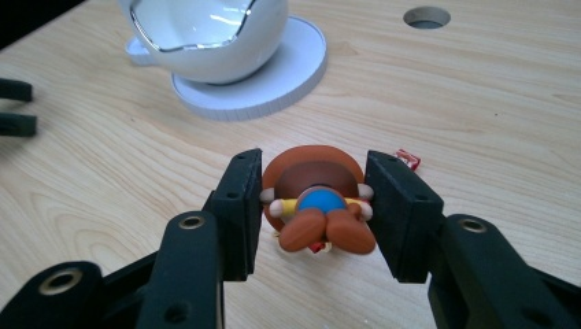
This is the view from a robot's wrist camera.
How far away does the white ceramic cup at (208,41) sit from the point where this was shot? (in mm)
313 mm
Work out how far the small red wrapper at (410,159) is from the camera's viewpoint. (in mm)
211 mm
